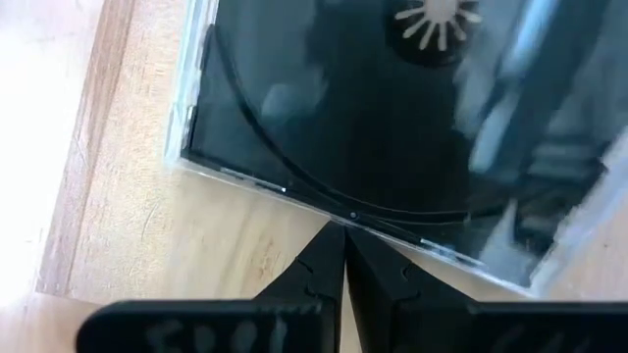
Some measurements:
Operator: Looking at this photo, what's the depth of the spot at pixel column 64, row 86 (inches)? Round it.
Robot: Depth: 3 in.
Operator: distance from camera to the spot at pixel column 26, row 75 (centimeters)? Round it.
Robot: That's 7 cm.
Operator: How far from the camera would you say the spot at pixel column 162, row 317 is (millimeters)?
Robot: 34 mm.
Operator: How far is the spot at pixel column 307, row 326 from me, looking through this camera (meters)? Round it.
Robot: It's roughly 0.03 m from the lens.
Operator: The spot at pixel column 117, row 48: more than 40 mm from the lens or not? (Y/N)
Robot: Y
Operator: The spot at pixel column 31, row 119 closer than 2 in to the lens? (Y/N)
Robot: N
